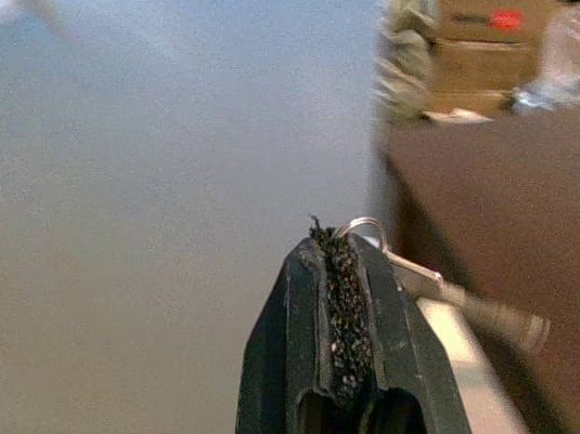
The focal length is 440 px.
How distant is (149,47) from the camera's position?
0.28m

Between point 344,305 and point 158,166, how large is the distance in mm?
296

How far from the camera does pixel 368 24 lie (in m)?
0.25

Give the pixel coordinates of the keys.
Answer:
(416, 274)

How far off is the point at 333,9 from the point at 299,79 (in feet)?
0.16

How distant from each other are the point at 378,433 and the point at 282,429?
0.72 inches

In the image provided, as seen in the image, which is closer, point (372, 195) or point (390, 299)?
point (390, 299)

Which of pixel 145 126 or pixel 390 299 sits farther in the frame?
pixel 145 126

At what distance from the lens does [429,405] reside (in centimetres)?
6.7

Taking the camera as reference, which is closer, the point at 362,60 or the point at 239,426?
the point at 239,426

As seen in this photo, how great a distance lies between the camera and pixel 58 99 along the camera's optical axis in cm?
32.5

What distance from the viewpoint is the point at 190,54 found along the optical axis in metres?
0.28

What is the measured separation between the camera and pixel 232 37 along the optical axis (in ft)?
0.88

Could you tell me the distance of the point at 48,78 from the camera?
1.033 feet

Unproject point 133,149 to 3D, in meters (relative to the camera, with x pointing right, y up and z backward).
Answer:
(-0.124, 0.053, -0.342)

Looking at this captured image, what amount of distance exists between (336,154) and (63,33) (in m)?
0.20

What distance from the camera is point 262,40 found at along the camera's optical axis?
0.27 metres

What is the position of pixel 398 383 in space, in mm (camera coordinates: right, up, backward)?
(17, -26, -68)
